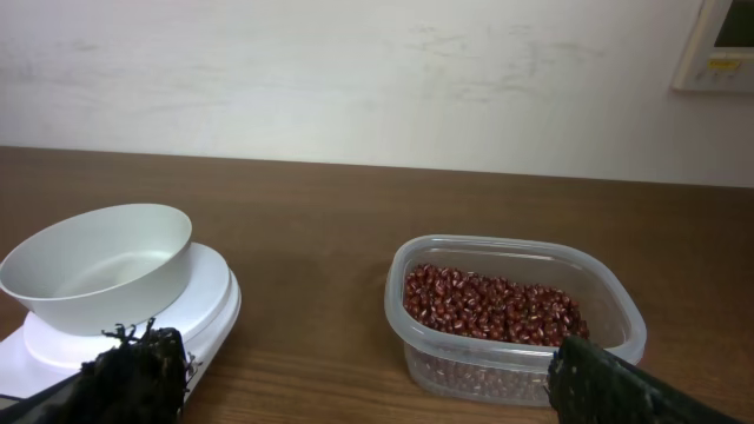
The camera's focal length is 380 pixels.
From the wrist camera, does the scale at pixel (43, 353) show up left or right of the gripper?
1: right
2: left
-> 2
